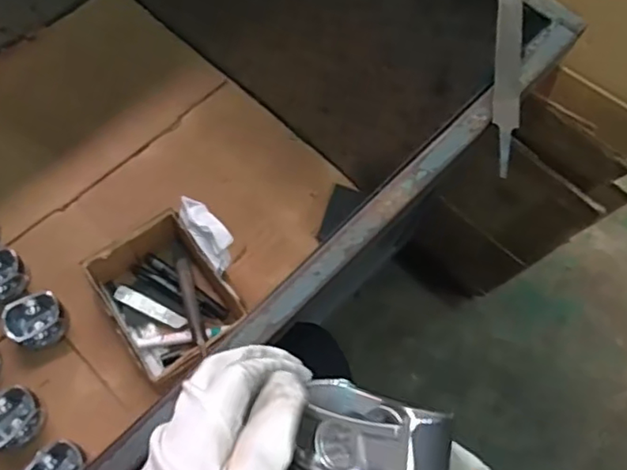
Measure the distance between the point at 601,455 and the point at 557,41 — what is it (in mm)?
772

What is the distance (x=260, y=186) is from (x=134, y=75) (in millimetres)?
307

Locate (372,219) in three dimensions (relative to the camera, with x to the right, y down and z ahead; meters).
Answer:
(0.041, -0.012, 0.445)

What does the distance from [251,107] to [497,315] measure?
0.601 metres

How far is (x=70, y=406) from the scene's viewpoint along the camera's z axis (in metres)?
0.819

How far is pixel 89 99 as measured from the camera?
0.986m

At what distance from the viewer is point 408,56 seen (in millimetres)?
687

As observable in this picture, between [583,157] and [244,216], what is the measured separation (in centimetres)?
48.3

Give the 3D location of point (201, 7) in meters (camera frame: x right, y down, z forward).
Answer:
(-0.183, -0.368, 0.946)

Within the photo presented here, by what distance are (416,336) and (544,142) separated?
0.560 metres

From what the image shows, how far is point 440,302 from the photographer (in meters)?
1.148

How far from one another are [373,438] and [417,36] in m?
0.483

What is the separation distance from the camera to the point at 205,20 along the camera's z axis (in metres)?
0.965

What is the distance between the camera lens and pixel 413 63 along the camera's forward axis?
2.260 ft

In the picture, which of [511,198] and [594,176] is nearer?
[594,176]

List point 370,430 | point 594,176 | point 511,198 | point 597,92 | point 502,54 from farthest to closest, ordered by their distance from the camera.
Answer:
1. point 597,92
2. point 511,198
3. point 594,176
4. point 502,54
5. point 370,430

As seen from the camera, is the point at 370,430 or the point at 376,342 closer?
the point at 370,430

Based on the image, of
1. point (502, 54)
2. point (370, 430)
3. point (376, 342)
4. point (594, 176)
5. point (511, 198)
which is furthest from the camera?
point (376, 342)

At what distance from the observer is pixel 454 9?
0.592 m

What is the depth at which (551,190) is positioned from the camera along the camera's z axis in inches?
27.42

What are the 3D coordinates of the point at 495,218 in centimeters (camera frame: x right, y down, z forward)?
(23.1, -2.3, 81.2)

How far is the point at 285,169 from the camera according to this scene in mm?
977

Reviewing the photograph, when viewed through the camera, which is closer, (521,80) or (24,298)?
(521,80)
